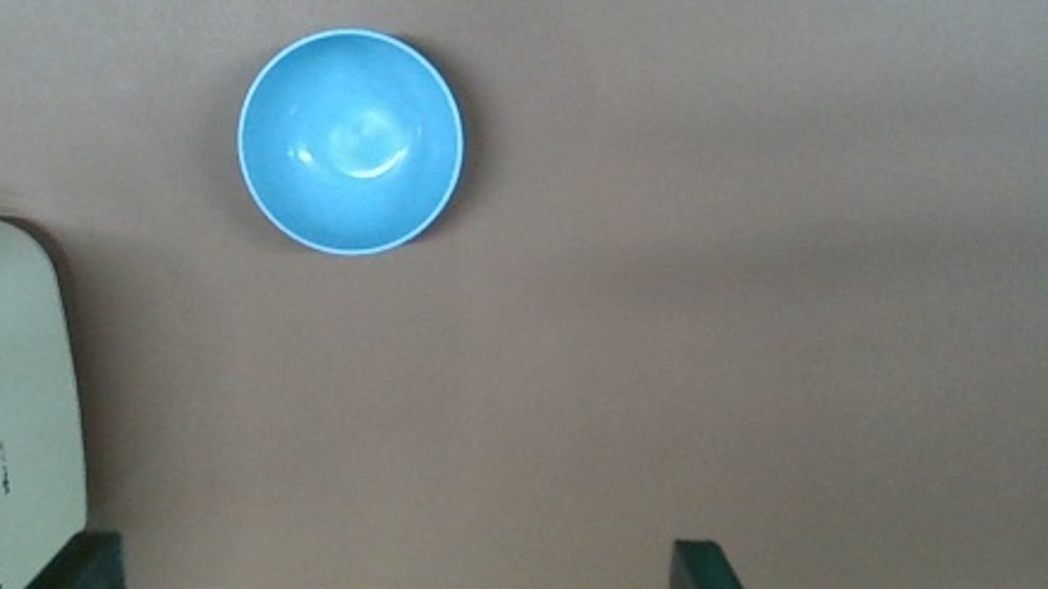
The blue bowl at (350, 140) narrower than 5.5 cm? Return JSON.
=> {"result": false}
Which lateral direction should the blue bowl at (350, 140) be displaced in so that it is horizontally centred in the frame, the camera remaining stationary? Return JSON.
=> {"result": "right"}
